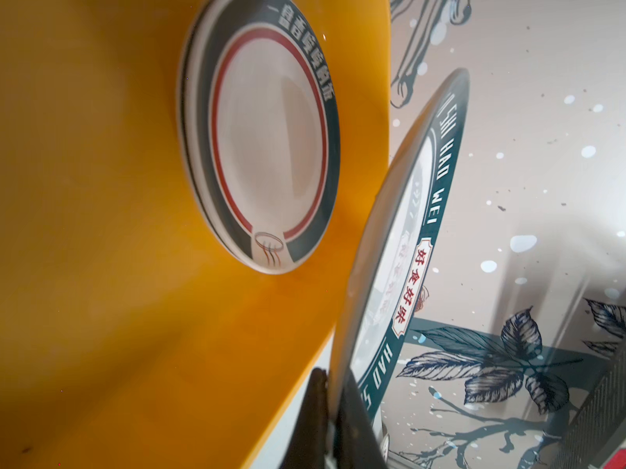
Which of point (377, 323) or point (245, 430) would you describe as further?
point (377, 323)

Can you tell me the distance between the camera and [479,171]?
1.138 ft

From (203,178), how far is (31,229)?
0.064 metres

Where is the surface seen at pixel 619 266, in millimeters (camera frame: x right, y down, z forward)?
(412, 40, 327)

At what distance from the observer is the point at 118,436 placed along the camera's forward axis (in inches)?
5.08

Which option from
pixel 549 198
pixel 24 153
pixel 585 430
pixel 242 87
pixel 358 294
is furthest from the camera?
pixel 585 430

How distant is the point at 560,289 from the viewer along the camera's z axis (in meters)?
0.380

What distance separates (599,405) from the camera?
0.341 meters

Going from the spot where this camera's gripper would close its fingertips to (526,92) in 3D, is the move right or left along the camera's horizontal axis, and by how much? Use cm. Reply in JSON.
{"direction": "right", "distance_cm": 23.8}

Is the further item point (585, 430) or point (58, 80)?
point (585, 430)

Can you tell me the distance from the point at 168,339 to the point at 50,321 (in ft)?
0.182

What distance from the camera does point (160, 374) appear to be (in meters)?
0.152

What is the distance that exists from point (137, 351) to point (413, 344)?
0.577 m

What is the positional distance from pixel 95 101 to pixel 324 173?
0.173m

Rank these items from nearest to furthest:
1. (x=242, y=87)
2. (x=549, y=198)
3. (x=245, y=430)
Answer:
1. (x=245, y=430)
2. (x=242, y=87)
3. (x=549, y=198)

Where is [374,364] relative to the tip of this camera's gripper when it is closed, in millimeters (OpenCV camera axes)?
(34, 27, 70)

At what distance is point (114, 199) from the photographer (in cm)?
12.9

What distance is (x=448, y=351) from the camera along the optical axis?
0.556 m

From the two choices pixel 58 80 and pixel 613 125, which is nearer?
pixel 58 80

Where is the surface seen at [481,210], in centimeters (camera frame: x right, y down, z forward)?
(25.0, -3.3, 37.3)

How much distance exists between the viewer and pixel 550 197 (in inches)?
12.76

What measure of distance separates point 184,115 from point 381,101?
0.634 ft

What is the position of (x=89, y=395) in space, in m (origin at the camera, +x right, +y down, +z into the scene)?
(-0.102, 0.069, 0.130)

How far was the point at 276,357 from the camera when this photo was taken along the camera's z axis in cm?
16.8

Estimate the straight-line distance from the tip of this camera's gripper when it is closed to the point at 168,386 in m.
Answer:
0.102

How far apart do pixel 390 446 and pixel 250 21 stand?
1122 millimetres

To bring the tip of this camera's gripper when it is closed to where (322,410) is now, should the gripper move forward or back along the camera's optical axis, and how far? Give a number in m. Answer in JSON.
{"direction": "back", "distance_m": 0.021}
